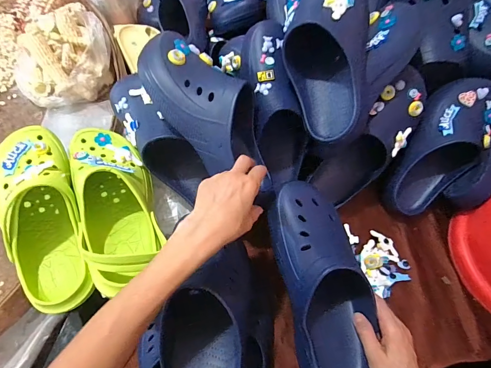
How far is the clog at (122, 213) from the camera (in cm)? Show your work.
Opposite edges: (81, 130), (119, 291)
Actual span: about 24.1 cm
Span in the image = sqrt((119 - 81)^2 + (291 - 130)^2) = 165 px
Focal length: about 320 px
Distance = focal length * actual span / span in the image = 320 * 24.1 / 165 = 46.7 cm
